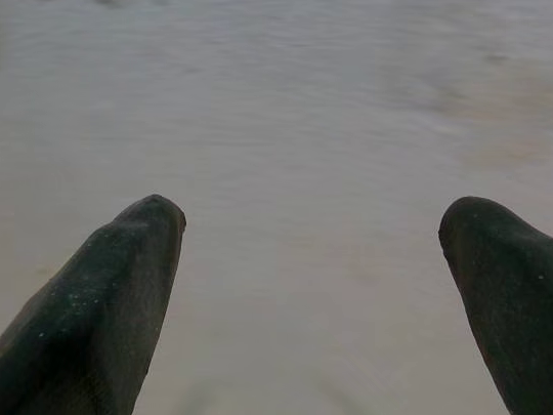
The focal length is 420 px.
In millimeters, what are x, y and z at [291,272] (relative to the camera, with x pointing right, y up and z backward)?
(9, -41, -271)

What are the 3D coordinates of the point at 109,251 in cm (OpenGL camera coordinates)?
(-2.9, -0.7, -7.1)

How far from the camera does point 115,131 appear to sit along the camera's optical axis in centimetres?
22.8

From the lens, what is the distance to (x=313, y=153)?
0.707 ft

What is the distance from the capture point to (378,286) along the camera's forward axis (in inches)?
10.22

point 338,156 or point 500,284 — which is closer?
point 500,284

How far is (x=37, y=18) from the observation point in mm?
196

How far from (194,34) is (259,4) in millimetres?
34

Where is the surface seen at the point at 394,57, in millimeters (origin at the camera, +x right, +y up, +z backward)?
(52, 66, -180)

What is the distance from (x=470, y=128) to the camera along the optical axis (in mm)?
194

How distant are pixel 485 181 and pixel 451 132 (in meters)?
0.034

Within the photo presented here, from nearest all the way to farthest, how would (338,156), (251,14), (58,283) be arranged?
(58,283)
(251,14)
(338,156)

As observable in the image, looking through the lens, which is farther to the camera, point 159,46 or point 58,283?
point 159,46

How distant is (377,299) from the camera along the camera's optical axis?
267 mm

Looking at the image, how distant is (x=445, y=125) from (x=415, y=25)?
0.050 meters

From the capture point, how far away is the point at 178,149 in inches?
8.97

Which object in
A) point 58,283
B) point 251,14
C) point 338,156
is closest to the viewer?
point 58,283

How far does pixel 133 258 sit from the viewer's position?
0.072m

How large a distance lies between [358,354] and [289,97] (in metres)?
0.201

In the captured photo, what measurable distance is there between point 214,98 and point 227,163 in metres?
0.038

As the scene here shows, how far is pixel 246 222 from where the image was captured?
25.2 cm

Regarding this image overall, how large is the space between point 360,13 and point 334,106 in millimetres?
43

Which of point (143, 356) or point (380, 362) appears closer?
point (143, 356)
